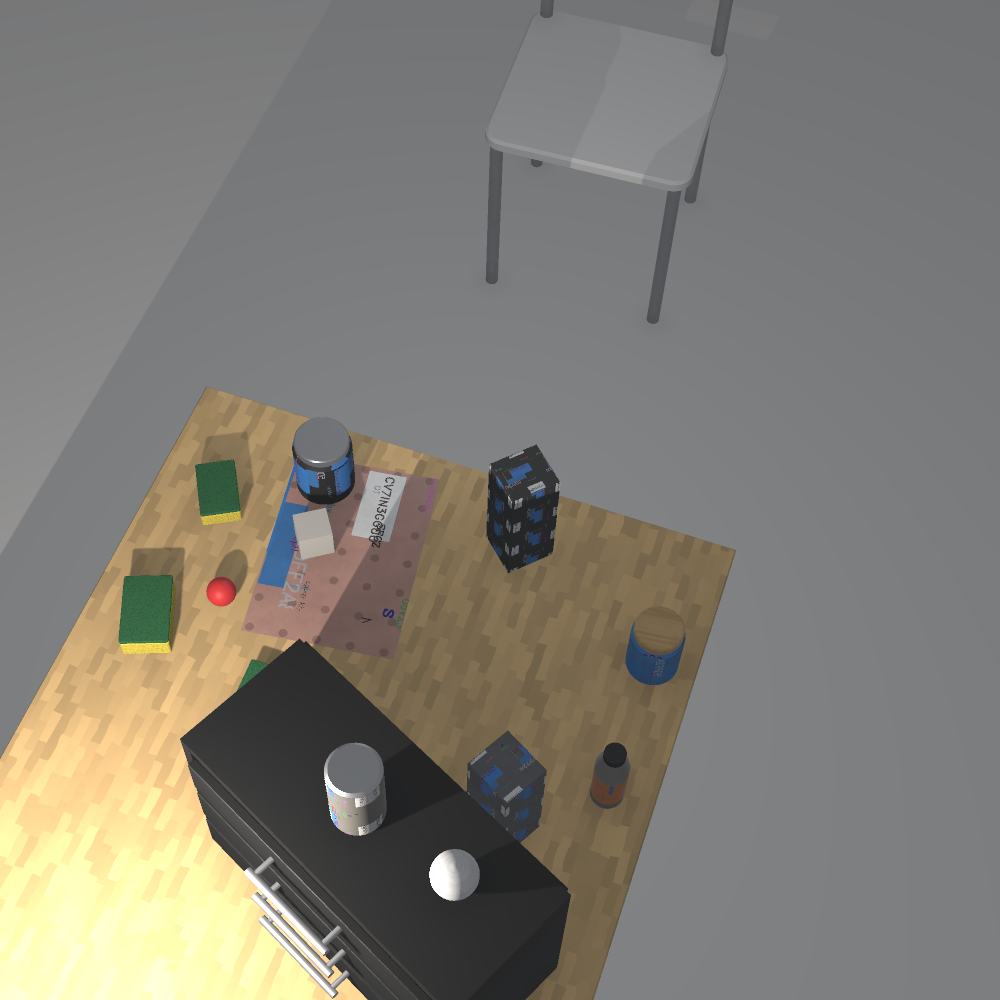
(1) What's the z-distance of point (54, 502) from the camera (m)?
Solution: 3.42 m.
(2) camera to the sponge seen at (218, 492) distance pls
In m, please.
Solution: 2.45 m.
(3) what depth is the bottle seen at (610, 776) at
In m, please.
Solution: 2.15 m.
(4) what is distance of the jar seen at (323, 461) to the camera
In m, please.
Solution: 2.38 m.
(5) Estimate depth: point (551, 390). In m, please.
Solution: 3.61 m.
